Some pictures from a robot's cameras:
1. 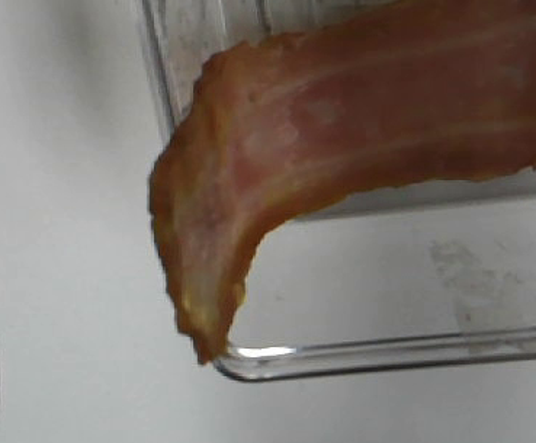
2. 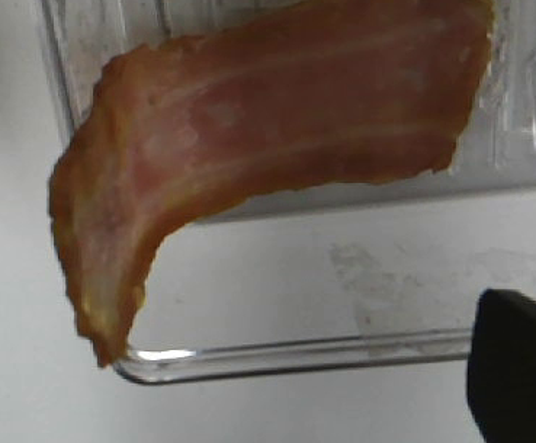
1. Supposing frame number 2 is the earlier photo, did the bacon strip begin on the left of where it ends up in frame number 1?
yes
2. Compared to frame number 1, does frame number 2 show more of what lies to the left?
no
